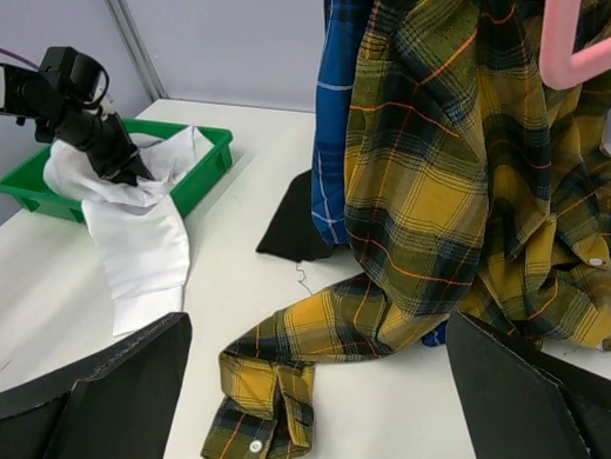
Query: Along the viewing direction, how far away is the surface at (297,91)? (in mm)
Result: 968 mm
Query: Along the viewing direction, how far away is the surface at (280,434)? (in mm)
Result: 457 mm
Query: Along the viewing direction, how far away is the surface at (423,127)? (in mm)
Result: 331 mm
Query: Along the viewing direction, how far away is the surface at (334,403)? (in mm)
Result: 483 mm
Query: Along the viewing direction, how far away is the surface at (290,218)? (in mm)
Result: 698 mm
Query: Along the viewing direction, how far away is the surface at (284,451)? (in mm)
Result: 439 mm
